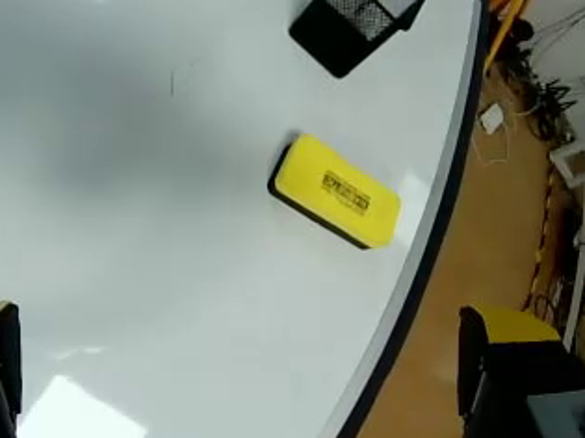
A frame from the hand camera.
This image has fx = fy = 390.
Looking at the surface at (123, 249) and the surface at (405, 437), what sits nearer the lens is the surface at (123, 249).
The board at (101, 153) lies at a distance from the surface at (500, 106) of about 2.25 metres.
The range from the camera to the surface at (353, 401) is 0.31 metres.
Relative to the camera, the board at (101, 153) sits at a depth of 0.25 metres.
Seen from the camera, the surface at (500, 106) lies at a depth of 1.96 metres.
